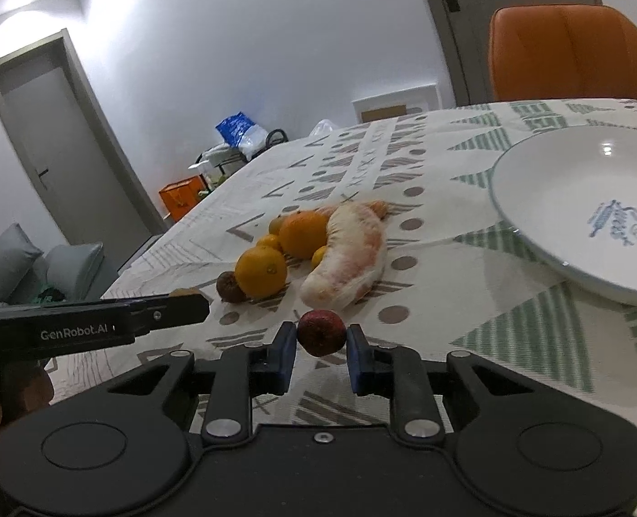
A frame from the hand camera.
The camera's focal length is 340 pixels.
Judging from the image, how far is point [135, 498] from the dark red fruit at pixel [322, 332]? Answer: about 97 mm
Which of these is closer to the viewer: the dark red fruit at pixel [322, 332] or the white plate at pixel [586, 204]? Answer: the dark red fruit
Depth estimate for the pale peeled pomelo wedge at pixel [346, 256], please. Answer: about 215 mm
